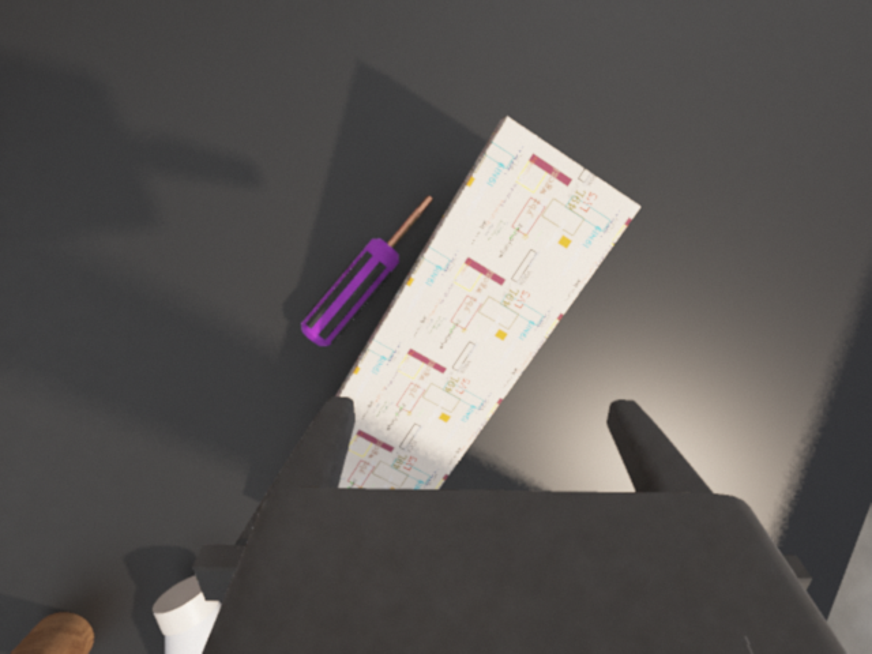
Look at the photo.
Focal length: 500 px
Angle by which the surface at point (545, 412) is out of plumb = 90°
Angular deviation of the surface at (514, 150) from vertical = 75°
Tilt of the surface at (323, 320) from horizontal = 8°
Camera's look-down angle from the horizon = 80°
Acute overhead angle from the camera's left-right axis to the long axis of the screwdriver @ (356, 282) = 50°
